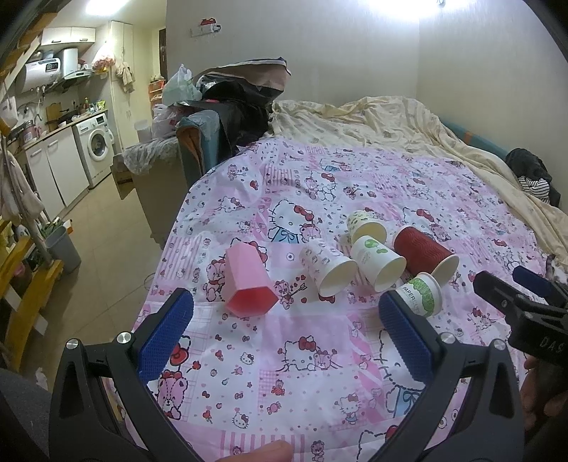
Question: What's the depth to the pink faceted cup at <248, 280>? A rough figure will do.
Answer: 0.26m

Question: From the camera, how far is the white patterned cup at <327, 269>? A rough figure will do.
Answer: 0.29m

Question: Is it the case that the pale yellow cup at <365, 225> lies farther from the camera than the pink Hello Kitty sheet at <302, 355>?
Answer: yes

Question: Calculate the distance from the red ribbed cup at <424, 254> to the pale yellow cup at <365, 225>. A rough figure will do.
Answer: 0.12m

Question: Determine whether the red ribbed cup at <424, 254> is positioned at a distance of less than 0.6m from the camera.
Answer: yes

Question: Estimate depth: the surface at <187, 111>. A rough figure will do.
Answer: 0.69m

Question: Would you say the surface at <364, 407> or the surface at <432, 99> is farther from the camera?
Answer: the surface at <432, 99>

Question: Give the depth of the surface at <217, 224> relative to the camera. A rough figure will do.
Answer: 0.42m

